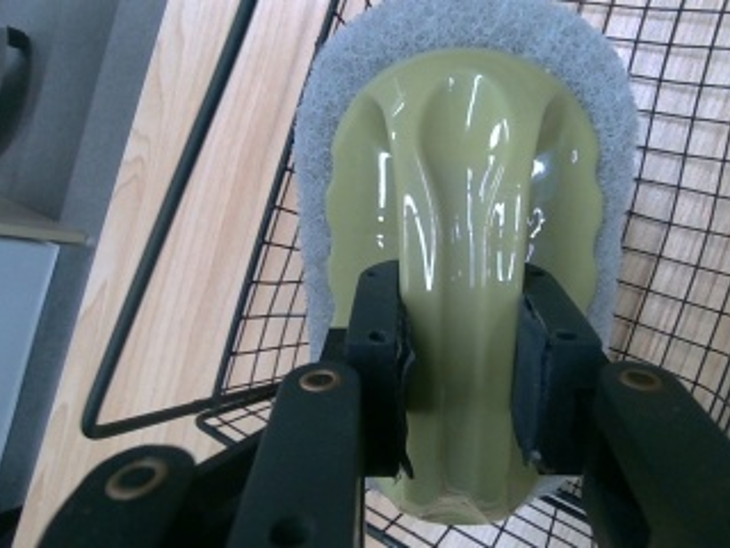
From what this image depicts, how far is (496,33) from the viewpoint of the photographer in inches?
3.96

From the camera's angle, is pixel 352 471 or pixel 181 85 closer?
pixel 352 471

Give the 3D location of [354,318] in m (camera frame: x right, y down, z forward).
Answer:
(-0.002, 0.008, 0.084)

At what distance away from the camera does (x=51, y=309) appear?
4.089 feet

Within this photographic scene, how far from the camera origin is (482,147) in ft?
0.28

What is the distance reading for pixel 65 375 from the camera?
0.33m

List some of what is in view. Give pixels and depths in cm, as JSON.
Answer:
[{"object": "scrubber", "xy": [466, 147], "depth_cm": 8.7}]

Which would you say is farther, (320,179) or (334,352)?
(320,179)

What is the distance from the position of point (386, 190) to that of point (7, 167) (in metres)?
1.75

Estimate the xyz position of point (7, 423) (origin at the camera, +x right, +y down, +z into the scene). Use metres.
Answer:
(-0.871, 0.367, 1.265)

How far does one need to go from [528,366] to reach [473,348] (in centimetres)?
1.0

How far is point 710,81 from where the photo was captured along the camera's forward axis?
0.17 metres

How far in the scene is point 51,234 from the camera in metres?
1.22

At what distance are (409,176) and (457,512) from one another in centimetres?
6.6

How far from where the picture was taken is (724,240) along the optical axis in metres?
0.17

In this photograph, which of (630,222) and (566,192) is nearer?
(566,192)

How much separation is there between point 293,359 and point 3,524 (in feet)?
4.39

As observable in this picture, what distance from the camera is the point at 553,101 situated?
0.09 m
